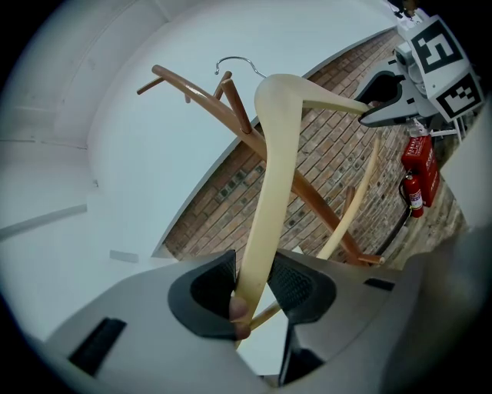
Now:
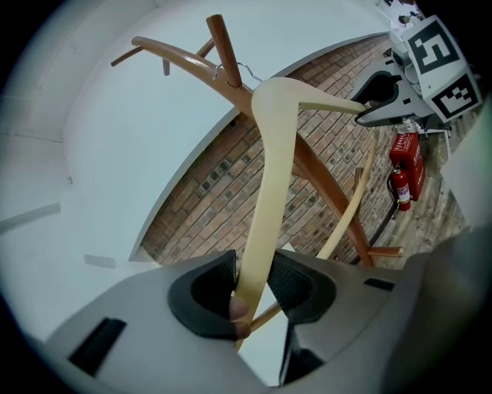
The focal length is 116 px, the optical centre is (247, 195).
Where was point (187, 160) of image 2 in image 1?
[209, 172]
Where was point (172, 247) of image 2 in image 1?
[192, 246]
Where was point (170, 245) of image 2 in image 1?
[190, 243]
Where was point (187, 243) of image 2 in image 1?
[205, 242]
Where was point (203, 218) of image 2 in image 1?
[221, 221]
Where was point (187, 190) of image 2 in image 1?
[207, 196]
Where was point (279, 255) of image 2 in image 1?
on the gripper
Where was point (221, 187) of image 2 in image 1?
[238, 194]
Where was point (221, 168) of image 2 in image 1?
[238, 177]
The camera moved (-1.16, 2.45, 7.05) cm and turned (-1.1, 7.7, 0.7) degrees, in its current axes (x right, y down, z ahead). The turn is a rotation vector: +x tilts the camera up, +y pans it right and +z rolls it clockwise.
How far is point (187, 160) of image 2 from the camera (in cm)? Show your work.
In image 1: (209, 172)
Lens distortion: small
With the camera's turn undone = (209, 172) rotated by (1.1, -7.7, -0.7) degrees = (190, 169)
Disparity in y = 169 - 160 = 9 px, too small to triangulate
Estimated depth ~ 43.5 cm
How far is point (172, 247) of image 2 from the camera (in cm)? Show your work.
In image 1: (192, 246)
Lens distortion: too large to triangulate
Estimated depth ~ 63.6 cm
